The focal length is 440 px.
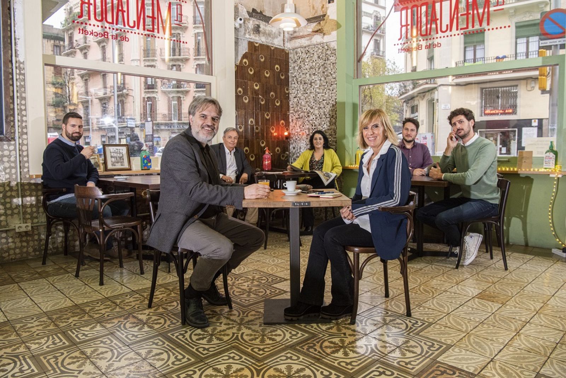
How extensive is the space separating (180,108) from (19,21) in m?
2.10

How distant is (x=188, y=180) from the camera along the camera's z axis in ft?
9.01

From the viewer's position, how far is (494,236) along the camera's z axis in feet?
17.1

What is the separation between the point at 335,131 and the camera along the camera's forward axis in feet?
21.7

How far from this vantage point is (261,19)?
6645 millimetres

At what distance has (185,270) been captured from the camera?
2.86m

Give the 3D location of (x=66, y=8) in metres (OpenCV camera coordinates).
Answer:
(-2.44, -2.03, 4.93)

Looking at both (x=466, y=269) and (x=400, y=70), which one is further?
(x=400, y=70)

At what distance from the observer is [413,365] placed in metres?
2.27

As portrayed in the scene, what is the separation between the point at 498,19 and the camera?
17.1 feet

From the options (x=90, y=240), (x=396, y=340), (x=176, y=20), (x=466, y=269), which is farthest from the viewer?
(x=176, y=20)

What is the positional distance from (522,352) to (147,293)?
262 centimetres

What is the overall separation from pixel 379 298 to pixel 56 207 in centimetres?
324

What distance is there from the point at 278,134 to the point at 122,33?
2.72 meters

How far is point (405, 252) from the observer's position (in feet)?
9.52

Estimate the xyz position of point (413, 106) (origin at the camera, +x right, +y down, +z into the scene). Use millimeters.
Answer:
(1770, -1124, 5953)

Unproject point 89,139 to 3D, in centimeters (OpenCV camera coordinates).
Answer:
(-230, -59, 520)

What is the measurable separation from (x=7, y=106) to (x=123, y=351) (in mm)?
3194

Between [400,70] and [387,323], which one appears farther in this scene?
[400,70]

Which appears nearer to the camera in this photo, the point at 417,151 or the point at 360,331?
the point at 360,331

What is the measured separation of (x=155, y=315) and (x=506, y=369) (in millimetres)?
2158

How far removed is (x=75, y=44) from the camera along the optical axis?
5004 mm

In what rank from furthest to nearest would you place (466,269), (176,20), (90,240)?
(176,20)
(90,240)
(466,269)
